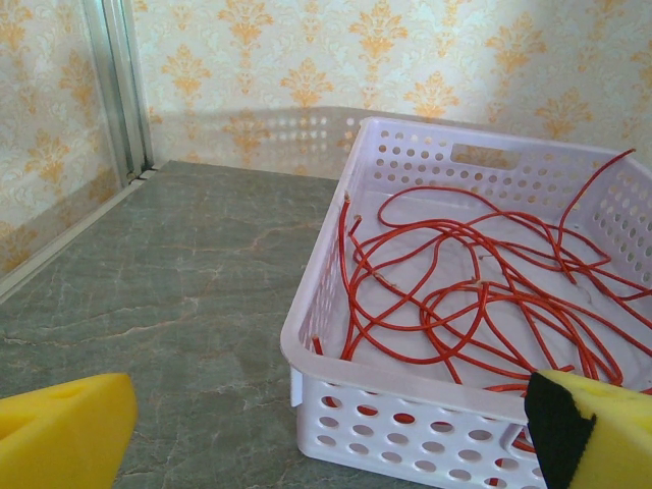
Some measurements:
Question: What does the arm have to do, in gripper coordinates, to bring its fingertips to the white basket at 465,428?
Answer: Right: 2.0 in, then down: 2.1 in, then forward: 1.4 in.

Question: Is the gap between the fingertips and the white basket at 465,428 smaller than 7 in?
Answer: Yep.

